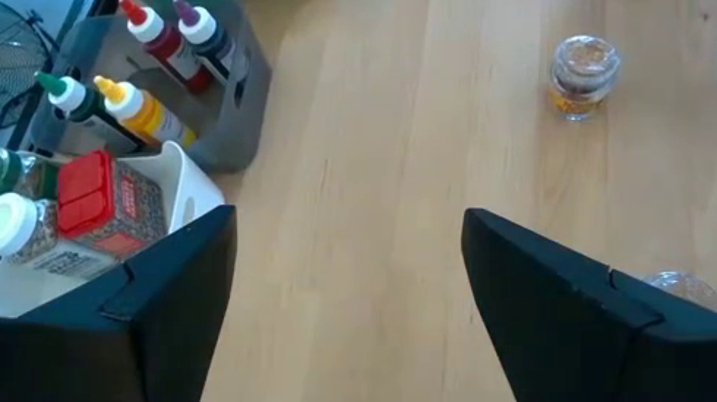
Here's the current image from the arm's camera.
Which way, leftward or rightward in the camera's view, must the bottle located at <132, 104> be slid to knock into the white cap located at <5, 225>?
leftward

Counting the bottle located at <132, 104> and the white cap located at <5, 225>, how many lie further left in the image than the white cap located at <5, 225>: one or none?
none

